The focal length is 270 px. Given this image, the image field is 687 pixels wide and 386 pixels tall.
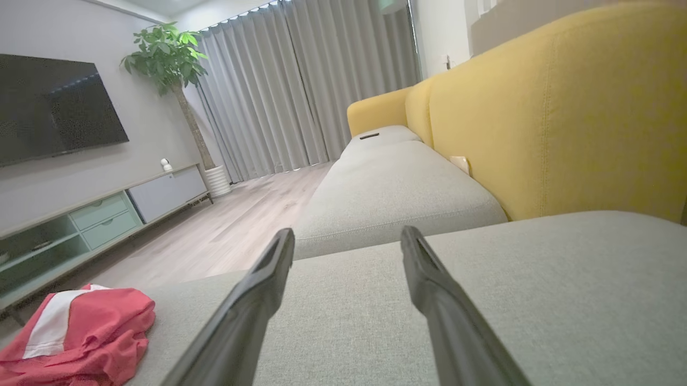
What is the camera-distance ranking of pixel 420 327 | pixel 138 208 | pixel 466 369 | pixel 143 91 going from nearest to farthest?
pixel 466 369
pixel 420 327
pixel 138 208
pixel 143 91

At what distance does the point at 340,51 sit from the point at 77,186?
3.099 metres

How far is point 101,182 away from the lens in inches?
88.08

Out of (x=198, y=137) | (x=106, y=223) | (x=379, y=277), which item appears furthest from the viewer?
(x=198, y=137)

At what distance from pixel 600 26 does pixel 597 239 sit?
14.61 inches

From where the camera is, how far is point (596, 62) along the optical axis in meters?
0.420

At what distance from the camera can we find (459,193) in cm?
66.6

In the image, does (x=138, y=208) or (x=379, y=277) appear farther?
(x=138, y=208)

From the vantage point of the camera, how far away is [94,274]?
1.858 meters

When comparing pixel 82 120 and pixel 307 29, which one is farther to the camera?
pixel 307 29

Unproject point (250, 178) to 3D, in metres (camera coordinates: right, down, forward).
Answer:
(-1.456, -0.568, 4.109)

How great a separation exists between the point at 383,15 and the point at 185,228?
328.9cm

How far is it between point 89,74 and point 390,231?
304.7 centimetres

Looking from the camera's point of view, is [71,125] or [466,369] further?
[71,125]

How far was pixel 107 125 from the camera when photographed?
2.274 m

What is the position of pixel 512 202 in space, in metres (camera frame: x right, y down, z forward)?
(0.395, -0.029, 0.616)

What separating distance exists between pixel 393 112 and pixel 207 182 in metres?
2.301

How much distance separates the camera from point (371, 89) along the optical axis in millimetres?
3486

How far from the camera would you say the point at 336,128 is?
12.186ft

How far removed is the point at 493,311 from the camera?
266mm

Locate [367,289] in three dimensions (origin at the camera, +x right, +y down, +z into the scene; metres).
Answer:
(0.031, 0.098, 0.347)

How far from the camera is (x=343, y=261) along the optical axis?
444 mm

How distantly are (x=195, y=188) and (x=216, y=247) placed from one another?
1.466 metres
